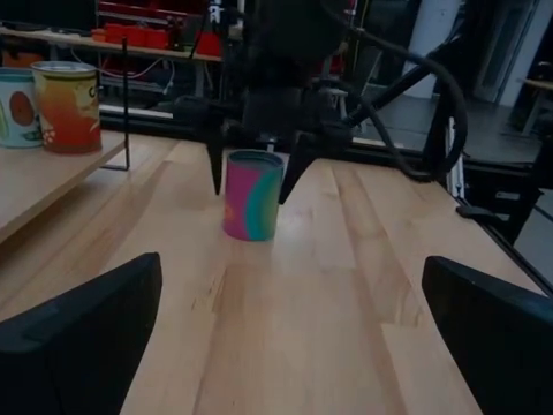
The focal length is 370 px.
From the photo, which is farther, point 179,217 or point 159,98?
point 159,98

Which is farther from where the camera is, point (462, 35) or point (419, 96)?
point (419, 96)

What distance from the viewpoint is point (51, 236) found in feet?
1.20

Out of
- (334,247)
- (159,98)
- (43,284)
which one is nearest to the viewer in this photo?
(43,284)

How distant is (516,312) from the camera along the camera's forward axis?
7.5cm

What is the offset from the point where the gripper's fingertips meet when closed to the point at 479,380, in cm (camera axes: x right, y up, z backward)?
(3.9, -2.0, 2.4)

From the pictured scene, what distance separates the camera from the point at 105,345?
0.243ft

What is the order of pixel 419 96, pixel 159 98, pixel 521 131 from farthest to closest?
pixel 419 96 → pixel 521 131 → pixel 159 98

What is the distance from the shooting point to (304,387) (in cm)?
25.3

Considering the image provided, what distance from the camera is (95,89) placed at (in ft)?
1.42

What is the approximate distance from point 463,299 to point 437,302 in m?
0.01

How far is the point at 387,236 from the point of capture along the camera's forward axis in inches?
18.17

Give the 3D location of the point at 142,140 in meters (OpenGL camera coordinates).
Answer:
(-0.240, 0.120, -0.661)

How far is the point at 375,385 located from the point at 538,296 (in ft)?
0.69

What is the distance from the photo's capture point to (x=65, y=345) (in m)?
0.06

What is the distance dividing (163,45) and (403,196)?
272.0 centimetres

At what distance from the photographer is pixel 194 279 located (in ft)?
1.11

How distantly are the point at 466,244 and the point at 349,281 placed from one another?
0.20 meters

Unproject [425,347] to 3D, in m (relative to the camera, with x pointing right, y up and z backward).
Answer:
(0.121, -0.114, -0.304)

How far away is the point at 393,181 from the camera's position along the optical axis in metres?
0.64

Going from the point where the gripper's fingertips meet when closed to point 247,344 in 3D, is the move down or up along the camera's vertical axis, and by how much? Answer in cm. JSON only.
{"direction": "down", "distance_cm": 8.3}

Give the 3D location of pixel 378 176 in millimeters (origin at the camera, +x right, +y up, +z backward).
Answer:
(176, 53, -651)

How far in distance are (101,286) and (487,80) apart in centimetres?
608.8

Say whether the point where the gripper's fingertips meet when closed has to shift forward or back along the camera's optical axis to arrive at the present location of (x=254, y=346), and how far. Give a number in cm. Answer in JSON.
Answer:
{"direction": "forward", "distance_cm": 16.9}

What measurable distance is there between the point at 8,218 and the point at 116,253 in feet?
0.31

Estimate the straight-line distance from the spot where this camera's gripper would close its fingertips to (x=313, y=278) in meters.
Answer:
0.26
